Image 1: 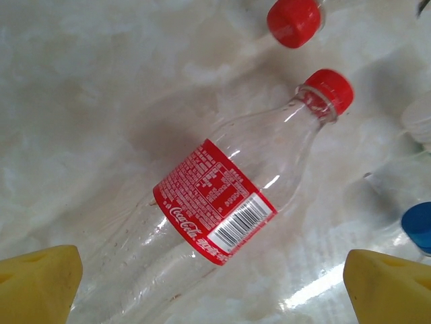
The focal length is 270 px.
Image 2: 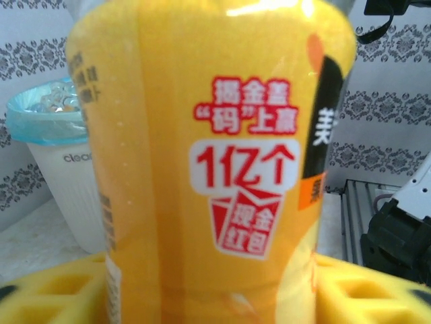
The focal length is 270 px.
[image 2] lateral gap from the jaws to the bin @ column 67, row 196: left 23.7 centimeters
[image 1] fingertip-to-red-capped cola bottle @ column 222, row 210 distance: 4.3 centimeters
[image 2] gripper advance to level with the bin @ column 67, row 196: 29.3 centimeters
